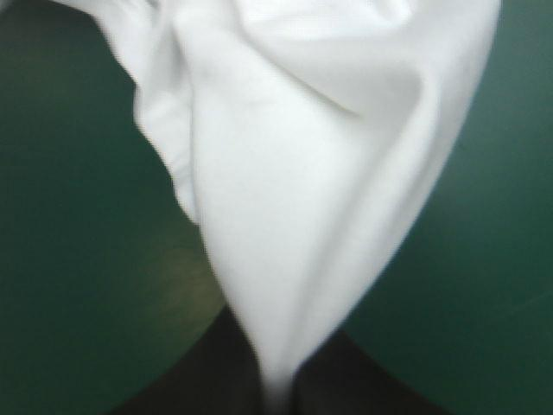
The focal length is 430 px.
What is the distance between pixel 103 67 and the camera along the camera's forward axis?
0.197 metres

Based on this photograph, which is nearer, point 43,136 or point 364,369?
point 364,369

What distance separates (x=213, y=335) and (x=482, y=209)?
0.140 metres

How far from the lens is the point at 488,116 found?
17.6cm

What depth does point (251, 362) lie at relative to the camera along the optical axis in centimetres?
7.3

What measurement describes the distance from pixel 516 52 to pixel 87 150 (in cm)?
19.1

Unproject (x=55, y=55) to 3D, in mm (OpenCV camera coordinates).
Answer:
(-101, -61, 200)

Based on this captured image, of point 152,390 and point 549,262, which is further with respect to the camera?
point 549,262

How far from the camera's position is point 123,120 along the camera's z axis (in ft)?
0.649

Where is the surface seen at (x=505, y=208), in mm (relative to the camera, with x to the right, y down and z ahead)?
(96, 9, 179)

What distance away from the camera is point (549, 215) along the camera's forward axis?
177mm

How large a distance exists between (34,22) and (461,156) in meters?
0.201

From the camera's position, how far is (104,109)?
19.9 cm

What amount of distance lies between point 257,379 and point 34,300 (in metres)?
0.191

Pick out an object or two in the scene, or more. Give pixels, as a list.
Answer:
- T-shirt (320,173)

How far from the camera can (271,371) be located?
0.283 feet

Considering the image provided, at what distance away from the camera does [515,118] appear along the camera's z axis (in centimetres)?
17.4

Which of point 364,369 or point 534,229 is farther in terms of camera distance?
point 534,229
